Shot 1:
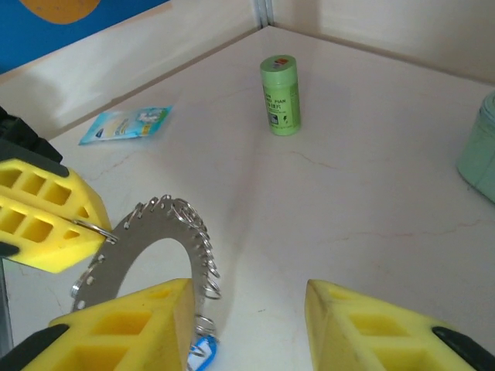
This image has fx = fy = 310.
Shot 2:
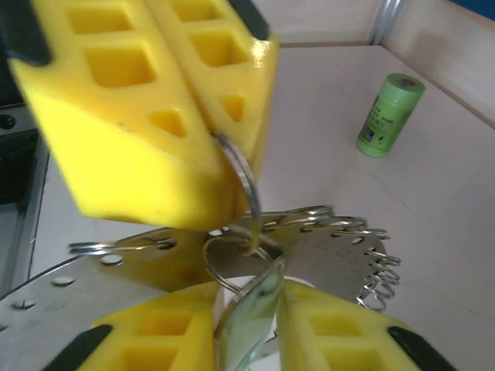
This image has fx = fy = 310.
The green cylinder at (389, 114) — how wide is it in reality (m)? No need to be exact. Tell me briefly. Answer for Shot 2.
Close to 0.05 m.
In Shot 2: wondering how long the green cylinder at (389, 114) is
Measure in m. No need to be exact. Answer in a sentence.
That's around 0.11 m.
